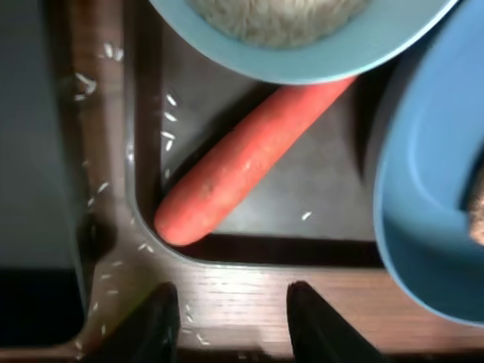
lateral gap from the gripper to the light-blue cup located at 393,23 (centimetres; positive means right) ... 5.8
approach-axis distance from the jaw tips to the light-blue cup located at 393,23 (centimetres) ... 5.8
fingertip centering move for the carrot located at 212,190 (centimetres; count right and down as positive) ... [-0.9, -0.1]
the carrot located at 212,190 forward distance from tips along the approach axis (centimetres) ... 6.5
TCP correction for the blue plate located at 474,82 (centimetres; positive means right and down) ... [12.2, -4.5]
